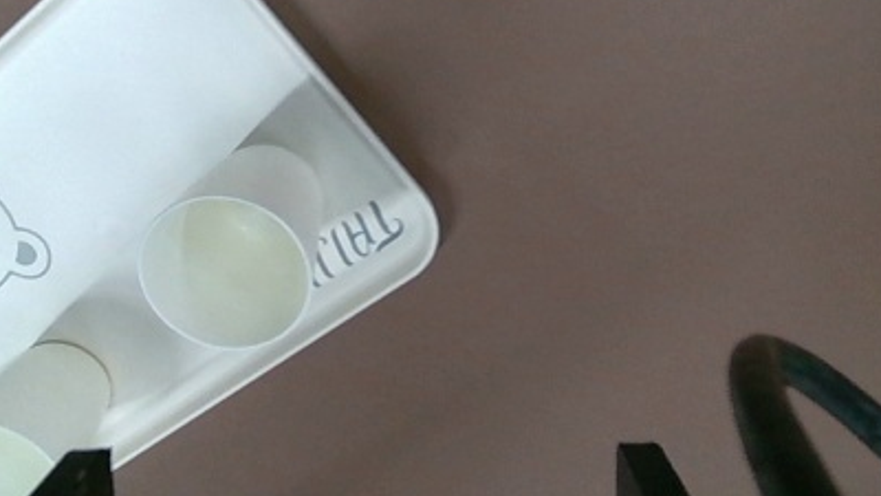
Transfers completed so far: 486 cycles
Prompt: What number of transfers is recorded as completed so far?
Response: 486 cycles

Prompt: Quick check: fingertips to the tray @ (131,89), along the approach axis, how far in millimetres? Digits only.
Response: 265

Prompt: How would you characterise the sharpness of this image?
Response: Somewhat soft and slightly grainy.

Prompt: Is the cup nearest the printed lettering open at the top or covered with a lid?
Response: The cup is open at the top.

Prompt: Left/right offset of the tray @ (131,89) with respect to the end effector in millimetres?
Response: left: 129

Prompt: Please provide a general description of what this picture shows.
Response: The picture shows a white tray with printed decoration holding pale cups on a plain brown surface, with dark gripper parts and a curved dark cable visible along the lower edge.

